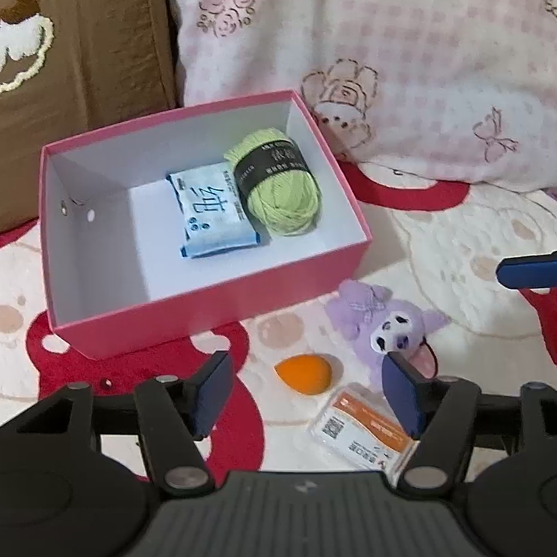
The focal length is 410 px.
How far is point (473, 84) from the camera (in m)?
0.444
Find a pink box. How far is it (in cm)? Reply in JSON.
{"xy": [121, 288], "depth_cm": 40.6}
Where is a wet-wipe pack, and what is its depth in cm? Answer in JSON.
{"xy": [218, 224], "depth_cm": 42.4}
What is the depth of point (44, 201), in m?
0.327
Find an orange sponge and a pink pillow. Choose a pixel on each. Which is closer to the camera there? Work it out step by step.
Orange sponge: pixel (306, 375), depth ≈ 36.9 cm
Pink pillow: pixel (442, 52), depth ≈ 41.6 cm
Compare the depths: 36.9 < 41.6
Answer: orange sponge
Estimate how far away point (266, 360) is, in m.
0.397
